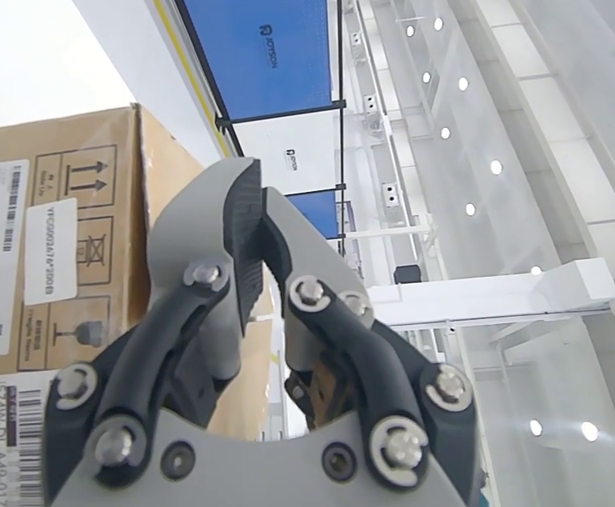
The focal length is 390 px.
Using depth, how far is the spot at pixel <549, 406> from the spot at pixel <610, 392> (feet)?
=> 3.4
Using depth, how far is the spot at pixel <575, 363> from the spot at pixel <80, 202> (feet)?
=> 20.7
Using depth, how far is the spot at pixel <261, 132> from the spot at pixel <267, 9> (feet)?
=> 4.2
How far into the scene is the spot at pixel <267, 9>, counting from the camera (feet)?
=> 7.7
